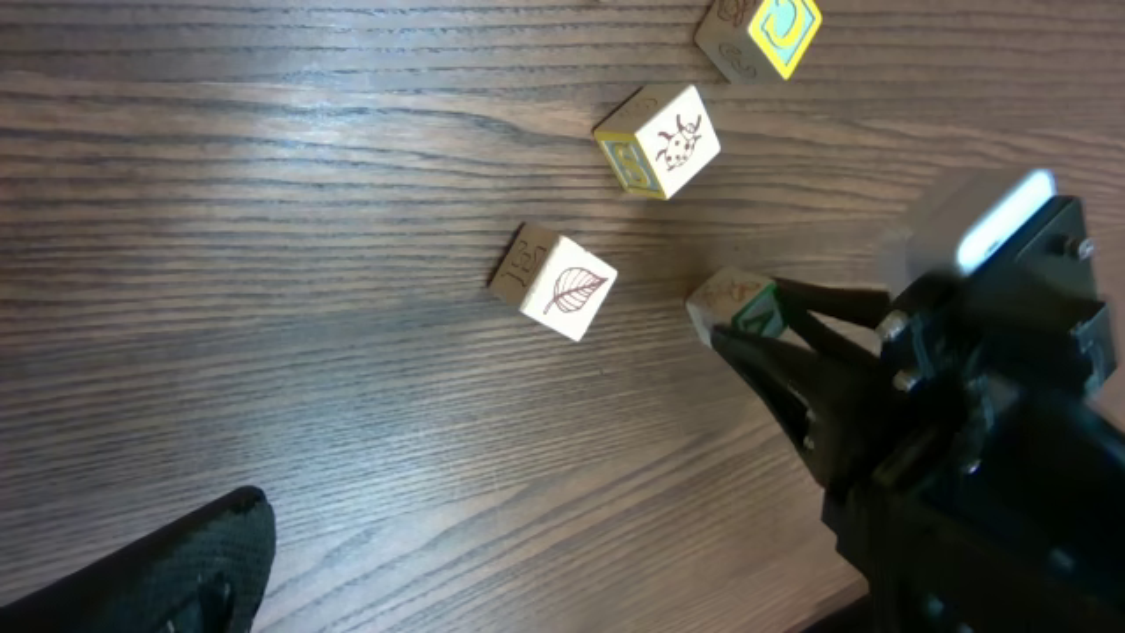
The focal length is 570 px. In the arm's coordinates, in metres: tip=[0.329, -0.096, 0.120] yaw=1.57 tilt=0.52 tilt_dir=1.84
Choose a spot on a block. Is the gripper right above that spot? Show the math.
Block: pixel (658, 141)
Spot straight below the gripper: (386, 307)
Error right in the image ≈ 0.093 m
Error up in the image ≈ 0.058 m
Image right, in the arm's axes = (cos(yaw), sin(yaw)) = (cos(1.57), sin(1.57)) = (0.001, 1.000)
Image up, in the arm's axes = (-sin(yaw), cos(yaw)) = (-1.000, 0.001)
Move = error right * image right + error up * image up = 0.093 * (0.001, 1.000) + 0.058 * (-1.000, 0.001) = (-0.058, 0.093) m
Target = tip + move = (0.329, -0.096) + (-0.058, 0.093) = (0.271, -0.003) m
Length of the move = sqrt((-0.058)^2 + 0.093^2) = 0.110 m
Lined up (within 0.02 m)? 0.110 >= 0.02, so no
